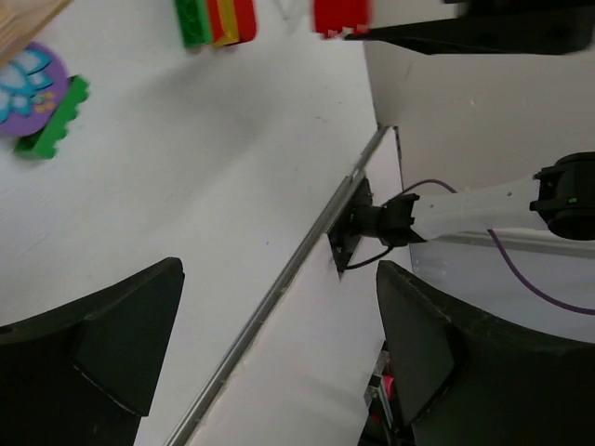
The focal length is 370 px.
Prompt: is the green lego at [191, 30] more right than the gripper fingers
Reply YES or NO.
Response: NO

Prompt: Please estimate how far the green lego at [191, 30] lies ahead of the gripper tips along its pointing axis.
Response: roughly 285 mm

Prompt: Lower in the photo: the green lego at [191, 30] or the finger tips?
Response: the finger tips

